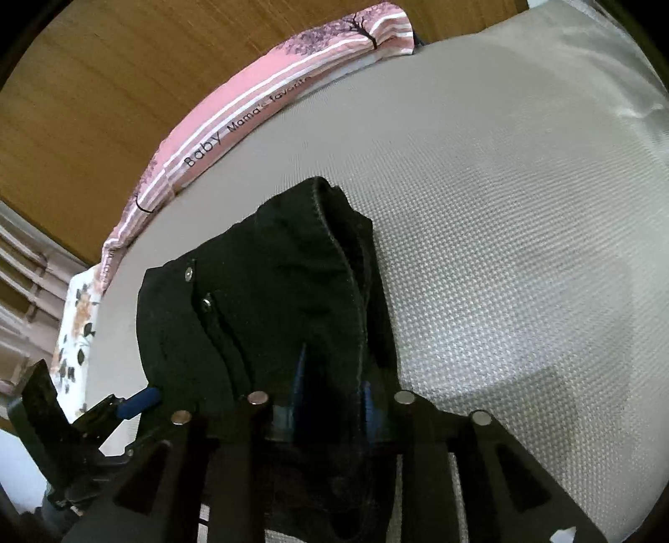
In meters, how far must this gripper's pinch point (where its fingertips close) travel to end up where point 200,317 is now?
0.085

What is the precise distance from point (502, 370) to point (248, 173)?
33.9 cm

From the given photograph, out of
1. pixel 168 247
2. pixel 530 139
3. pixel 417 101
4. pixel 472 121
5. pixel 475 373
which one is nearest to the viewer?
pixel 475 373

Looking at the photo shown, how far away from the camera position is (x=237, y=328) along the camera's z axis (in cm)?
13.0

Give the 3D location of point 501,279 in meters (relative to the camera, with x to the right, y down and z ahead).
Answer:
(0.083, -0.001, 0.107)

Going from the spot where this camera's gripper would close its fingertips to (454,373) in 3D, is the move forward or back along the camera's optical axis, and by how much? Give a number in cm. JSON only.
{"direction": "back", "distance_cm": 2.7}

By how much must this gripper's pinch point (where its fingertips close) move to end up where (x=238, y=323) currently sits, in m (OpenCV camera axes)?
(-0.050, -0.014, 0.000)

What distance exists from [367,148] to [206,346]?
0.651ft

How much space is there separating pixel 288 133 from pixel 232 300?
0.275 meters

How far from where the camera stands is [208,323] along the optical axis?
0.139m

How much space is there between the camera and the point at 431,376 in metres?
0.107

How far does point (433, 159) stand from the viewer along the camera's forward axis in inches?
6.26

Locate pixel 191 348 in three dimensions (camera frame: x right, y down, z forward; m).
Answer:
(-0.091, 0.043, 0.147)

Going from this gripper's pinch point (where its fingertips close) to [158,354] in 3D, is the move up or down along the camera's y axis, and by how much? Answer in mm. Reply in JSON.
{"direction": "down", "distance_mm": 22}

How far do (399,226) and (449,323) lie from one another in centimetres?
6.7

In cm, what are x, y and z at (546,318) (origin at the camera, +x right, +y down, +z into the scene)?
(9.9, 1.7, 8.8)

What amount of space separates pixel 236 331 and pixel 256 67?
1.532 ft

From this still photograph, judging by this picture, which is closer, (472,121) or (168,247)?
(472,121)

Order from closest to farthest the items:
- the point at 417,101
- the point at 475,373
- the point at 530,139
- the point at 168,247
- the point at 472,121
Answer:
the point at 475,373 → the point at 530,139 → the point at 472,121 → the point at 417,101 → the point at 168,247

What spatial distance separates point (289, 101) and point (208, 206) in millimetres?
228

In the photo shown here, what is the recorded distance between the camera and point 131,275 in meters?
0.463

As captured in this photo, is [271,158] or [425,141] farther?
[271,158]

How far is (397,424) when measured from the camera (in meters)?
0.068

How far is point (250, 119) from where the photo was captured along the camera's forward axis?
367 mm

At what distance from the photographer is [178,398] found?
15.4 centimetres

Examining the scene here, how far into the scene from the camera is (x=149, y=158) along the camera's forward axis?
55.7 cm

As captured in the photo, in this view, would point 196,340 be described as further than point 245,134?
No
